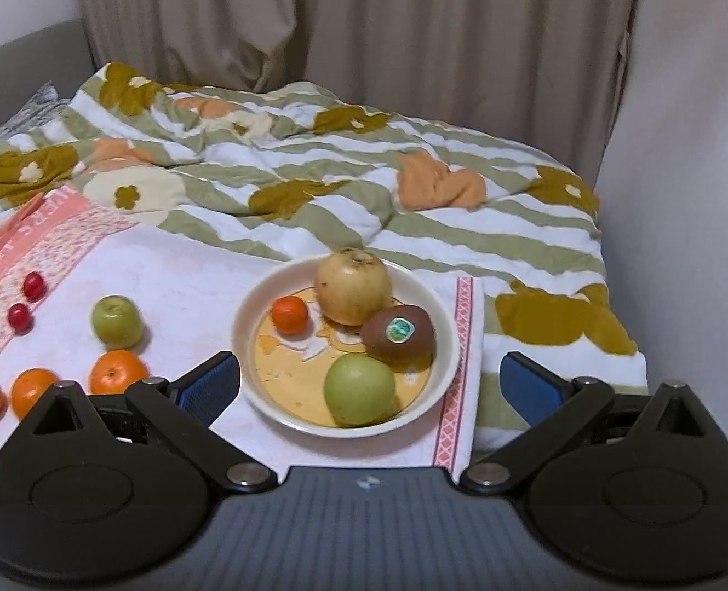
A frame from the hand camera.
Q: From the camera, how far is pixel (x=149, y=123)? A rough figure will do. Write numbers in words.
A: Ninety-six centimetres.
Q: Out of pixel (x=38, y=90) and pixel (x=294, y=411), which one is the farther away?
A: Pixel (x=38, y=90).
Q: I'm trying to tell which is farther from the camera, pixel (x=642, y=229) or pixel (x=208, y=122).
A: Pixel (x=208, y=122).
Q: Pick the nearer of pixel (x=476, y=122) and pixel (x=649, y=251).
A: Pixel (x=649, y=251).
